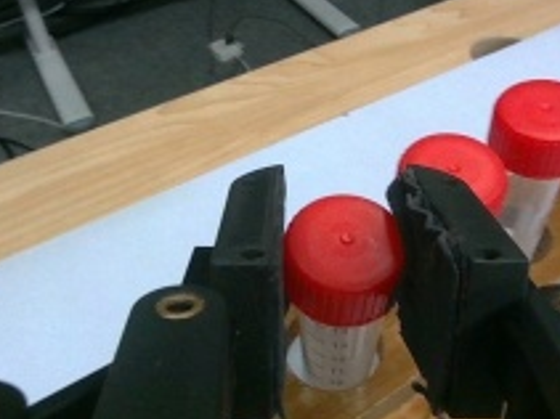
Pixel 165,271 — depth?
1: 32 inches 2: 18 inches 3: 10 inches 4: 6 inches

3

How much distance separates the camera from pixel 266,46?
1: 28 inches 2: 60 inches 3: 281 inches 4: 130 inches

2

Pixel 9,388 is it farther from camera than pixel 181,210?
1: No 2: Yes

1

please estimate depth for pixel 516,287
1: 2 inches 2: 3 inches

2

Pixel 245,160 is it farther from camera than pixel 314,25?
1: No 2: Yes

1

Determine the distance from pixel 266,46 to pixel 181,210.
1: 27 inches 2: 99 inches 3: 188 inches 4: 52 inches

4

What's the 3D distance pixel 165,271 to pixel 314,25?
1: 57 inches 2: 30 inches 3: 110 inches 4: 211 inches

1

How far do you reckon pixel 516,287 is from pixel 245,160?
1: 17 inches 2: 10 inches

2

